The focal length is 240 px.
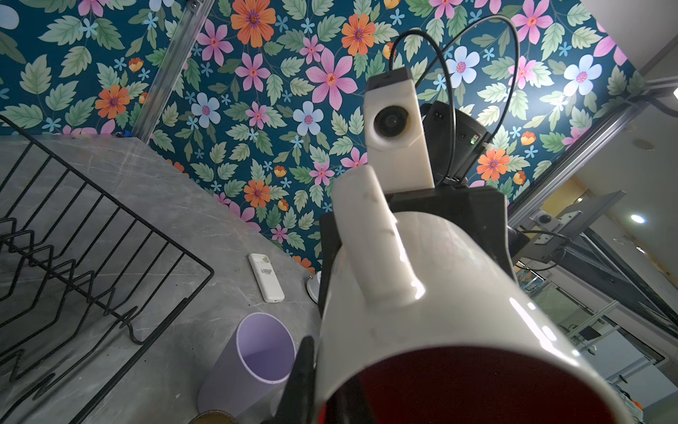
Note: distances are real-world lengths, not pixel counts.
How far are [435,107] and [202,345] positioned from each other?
0.446 meters

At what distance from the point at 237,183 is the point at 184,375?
526mm

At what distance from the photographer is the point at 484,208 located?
144mm

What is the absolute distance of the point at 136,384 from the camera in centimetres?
29.3

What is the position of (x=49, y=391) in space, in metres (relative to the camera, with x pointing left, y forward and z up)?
(0.288, 0.245, -0.173)

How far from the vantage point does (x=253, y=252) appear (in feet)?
2.093

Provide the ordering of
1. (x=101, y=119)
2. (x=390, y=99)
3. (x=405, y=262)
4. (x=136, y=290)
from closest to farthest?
(x=405, y=262)
(x=390, y=99)
(x=136, y=290)
(x=101, y=119)

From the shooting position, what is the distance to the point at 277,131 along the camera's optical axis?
0.697 m

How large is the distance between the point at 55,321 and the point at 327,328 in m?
0.385

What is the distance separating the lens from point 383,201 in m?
0.078

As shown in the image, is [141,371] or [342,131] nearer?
[141,371]

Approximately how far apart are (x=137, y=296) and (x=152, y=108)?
548 mm

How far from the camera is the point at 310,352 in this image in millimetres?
81

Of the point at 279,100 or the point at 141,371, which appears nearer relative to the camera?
the point at 141,371

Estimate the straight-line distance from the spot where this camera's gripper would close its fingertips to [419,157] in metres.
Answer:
0.131

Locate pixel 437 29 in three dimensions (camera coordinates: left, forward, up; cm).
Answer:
(-28.3, 59.5, 43.8)

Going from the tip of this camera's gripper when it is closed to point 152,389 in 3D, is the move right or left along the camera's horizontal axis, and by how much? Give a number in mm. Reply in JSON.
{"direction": "left", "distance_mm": 219}

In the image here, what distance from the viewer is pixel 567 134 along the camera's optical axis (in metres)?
0.642

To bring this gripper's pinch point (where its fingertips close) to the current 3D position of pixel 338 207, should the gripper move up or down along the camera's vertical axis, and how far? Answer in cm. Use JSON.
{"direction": "up", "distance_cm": 5.3}

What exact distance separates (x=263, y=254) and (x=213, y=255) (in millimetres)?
149

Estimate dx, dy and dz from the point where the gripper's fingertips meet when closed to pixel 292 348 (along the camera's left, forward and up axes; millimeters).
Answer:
(44, 226, -118)

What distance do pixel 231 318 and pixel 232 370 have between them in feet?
0.628

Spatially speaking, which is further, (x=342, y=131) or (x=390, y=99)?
(x=342, y=131)

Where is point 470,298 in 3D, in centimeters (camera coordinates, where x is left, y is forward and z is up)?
(-3.8, 6.2, -2.1)

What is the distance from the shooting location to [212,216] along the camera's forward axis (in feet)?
2.082

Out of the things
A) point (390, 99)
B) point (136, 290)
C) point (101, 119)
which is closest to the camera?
point (390, 99)

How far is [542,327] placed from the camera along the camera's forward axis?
0.061 meters
